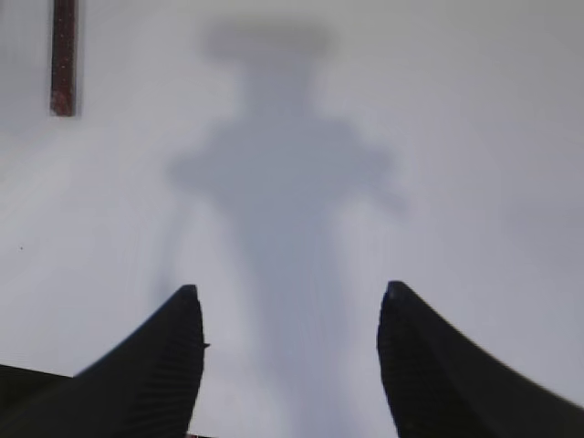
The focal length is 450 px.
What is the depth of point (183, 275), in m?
0.334
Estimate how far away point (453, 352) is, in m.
0.082
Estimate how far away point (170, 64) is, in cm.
34.1
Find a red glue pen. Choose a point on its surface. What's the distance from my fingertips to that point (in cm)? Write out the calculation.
Where the fingertips would meet: pixel (289, 295), depth: about 12.1 cm
Red glue pen: pixel (63, 56), depth: about 32.3 cm
Ahead = object depth - fingertip depth = 32.3 - 12.1 = 20.2 cm
Right of the fingertips: about -16.4 cm
Down from the fingertips: about -13.0 cm
Distance = sqrt(ahead^2 + right^2 + down^2) = sqrt(20.2^2 + (-16.4)^2 + (-13.0)^2) = 29.1 cm
